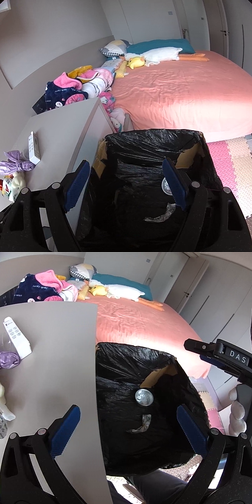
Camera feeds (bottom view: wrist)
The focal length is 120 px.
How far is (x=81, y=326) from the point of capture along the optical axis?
249mm

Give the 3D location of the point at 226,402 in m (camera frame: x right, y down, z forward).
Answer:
(1.687, 0.425, 1.464)

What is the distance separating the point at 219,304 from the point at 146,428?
2464 mm

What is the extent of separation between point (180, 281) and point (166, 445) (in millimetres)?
3446

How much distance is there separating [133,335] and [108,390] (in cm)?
53.3

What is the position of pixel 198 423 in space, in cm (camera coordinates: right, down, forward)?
(5.3, 3.4, 7.2)

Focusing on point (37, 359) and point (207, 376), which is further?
point (207, 376)

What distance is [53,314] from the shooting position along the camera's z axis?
246 millimetres

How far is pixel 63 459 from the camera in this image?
3.98 inches

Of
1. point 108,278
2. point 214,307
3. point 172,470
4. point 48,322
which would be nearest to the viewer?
point 48,322

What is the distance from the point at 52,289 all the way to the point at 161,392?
2.315ft

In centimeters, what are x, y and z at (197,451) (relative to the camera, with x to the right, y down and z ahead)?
(4.9, 5.2, 6.1)

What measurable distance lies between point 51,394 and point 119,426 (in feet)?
1.093

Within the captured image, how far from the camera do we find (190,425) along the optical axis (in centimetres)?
7.8

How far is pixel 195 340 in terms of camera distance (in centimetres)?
14.5

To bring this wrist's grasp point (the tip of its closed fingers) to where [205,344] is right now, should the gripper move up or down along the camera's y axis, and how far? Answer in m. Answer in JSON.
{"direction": "up", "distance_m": 0.076}

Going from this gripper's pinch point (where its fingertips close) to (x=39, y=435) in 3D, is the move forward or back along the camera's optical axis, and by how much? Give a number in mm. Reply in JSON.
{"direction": "back", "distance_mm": 73}

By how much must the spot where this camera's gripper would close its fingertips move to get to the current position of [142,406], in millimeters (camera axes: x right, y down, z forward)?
(69, 89, 370)

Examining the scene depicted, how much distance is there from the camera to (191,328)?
58.21 inches

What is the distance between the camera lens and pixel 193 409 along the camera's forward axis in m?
0.351

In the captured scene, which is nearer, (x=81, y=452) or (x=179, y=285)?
(x=81, y=452)

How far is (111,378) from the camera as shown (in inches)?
19.32

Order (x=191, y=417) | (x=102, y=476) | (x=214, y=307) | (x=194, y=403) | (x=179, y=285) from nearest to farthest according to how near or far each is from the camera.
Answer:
(x=191, y=417) < (x=102, y=476) < (x=194, y=403) < (x=214, y=307) < (x=179, y=285)

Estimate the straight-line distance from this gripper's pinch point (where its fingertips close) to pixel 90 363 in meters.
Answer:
0.108

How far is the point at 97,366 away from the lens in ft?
1.391

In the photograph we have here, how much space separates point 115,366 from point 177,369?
0.780ft

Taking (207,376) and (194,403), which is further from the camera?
(207,376)
